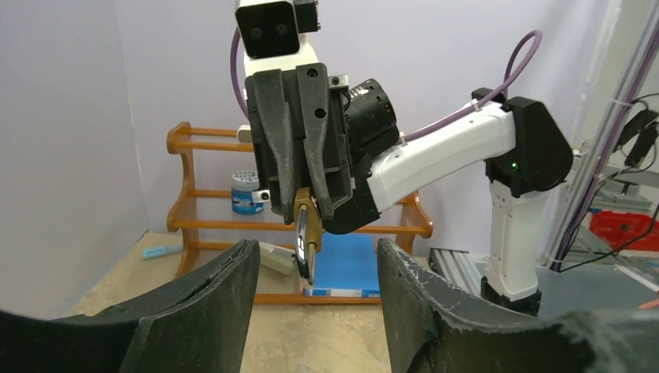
**Where along the depth axis is point [570, 219], counting from the camera?**
about 787 mm

**Where along the depth axis is point [186, 78], counting from the camera?**
about 714 mm

**Where along the depth axis is point [593, 19], counting from the camera?**
about 701 mm

**Where along the depth axis is point [157, 63], counting from the camera?**
about 703 mm

